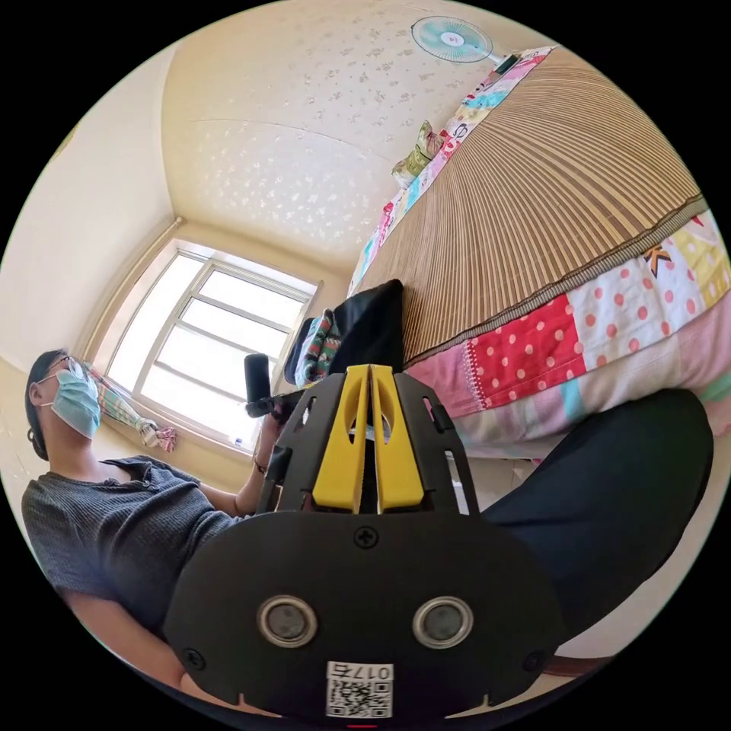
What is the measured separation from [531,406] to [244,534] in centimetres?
21.4

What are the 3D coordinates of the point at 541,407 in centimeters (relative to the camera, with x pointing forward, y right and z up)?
(14.6, 15.5, -3.0)

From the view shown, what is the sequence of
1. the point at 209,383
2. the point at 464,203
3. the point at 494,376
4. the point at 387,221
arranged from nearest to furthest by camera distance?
1. the point at 494,376
2. the point at 464,203
3. the point at 387,221
4. the point at 209,383

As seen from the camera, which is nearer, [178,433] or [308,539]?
[308,539]

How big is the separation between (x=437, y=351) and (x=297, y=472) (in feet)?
0.770

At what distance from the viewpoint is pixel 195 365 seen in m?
1.758

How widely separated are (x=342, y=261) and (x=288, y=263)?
0.612m

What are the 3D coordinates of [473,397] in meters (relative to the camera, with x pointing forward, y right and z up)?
(0.211, 0.118, -0.026)

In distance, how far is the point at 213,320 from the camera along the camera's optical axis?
1918 mm

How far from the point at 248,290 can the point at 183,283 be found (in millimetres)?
858

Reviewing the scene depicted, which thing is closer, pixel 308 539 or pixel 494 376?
pixel 308 539

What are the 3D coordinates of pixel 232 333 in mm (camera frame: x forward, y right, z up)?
(1973, -1381, 425)

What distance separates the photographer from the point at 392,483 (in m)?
0.063

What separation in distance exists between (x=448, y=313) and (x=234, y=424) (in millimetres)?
2102

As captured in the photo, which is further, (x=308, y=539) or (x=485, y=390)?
(x=485, y=390)

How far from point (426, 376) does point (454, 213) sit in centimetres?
38.4

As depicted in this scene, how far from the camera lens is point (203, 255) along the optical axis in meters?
1.945

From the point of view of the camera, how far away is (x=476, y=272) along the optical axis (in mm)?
242

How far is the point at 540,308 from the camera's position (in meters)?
0.141

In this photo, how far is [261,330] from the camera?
6.890ft

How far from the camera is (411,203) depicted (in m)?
0.810

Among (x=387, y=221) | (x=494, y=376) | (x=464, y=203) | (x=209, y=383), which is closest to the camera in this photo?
(x=494, y=376)

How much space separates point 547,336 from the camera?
0.436 ft
